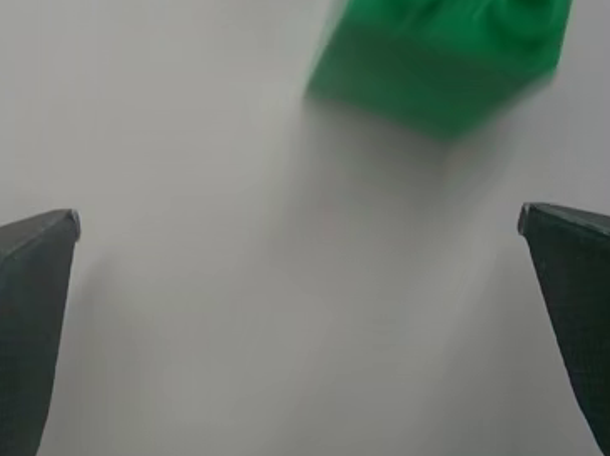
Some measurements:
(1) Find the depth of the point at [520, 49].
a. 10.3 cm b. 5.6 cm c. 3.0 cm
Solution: a.
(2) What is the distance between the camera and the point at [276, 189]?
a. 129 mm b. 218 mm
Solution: a.
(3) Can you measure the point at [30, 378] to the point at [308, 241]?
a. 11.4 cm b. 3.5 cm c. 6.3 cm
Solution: c.
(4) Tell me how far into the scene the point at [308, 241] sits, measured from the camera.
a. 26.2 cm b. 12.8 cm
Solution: b.
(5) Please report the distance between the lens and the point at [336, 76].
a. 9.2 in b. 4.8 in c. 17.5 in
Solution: b.
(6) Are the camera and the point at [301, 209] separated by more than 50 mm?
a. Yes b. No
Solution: a.
